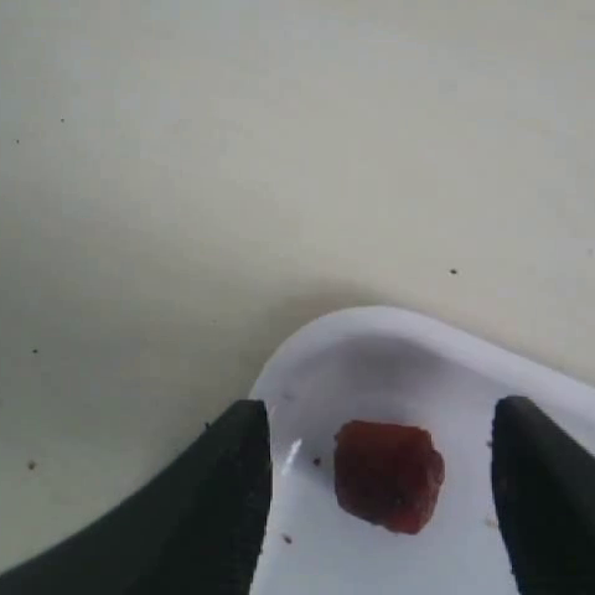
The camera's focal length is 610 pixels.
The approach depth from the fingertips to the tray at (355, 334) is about 3.3 centimeters.
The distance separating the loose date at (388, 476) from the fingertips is 1.1 centimeters.
